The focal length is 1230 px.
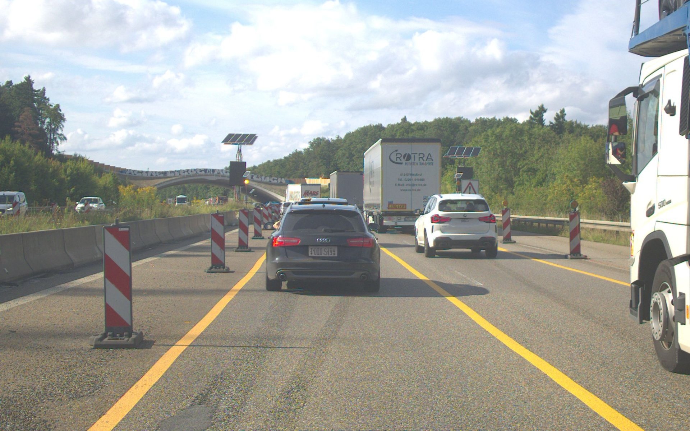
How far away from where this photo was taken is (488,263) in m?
28.9

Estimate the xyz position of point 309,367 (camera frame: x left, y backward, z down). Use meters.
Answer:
(0.30, -11.18, 1.41)

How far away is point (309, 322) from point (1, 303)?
15.7 feet

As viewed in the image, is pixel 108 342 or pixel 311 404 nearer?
pixel 311 404

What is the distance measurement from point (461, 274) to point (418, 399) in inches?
617

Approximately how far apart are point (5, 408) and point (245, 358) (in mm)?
3072

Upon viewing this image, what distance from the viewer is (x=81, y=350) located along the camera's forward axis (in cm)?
1220

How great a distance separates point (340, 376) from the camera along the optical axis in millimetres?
10465

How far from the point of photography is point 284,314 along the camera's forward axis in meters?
16.2

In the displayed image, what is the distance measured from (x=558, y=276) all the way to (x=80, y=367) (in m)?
14.9

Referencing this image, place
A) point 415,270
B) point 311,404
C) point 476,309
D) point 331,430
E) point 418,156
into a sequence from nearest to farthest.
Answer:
point 331,430 < point 311,404 < point 476,309 < point 415,270 < point 418,156

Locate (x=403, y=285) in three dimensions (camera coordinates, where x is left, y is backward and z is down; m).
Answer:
(-1.08, -21.84, 1.31)

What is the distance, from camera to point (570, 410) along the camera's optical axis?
891 cm

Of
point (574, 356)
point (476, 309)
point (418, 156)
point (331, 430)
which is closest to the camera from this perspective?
point (331, 430)

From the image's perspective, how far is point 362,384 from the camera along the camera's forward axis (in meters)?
10.0

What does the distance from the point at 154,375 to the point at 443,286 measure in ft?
38.6

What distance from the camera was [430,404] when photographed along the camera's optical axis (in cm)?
917

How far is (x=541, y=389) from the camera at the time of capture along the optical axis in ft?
32.6

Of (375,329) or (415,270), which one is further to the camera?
(415,270)

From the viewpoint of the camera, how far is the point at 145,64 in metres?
12.5

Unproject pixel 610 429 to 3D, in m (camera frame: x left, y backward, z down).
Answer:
(-1.78, -8.21, 1.45)

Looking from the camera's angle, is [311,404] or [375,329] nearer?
[311,404]

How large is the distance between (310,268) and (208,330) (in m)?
4.89
